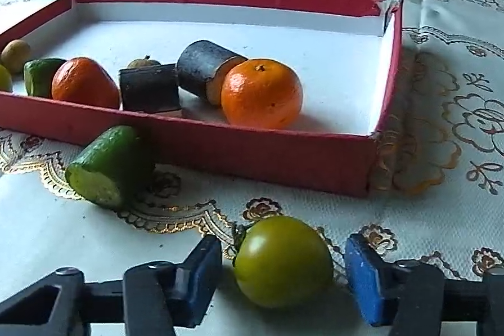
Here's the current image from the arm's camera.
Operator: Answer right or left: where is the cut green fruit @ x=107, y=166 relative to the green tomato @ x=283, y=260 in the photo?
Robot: Left.
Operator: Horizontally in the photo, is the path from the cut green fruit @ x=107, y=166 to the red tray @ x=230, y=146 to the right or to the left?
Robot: Right.
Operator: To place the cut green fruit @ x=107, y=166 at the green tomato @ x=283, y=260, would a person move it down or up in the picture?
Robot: Down.
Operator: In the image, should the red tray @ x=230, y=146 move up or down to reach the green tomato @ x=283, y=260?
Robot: Down.
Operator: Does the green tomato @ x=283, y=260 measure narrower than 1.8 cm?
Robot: No.
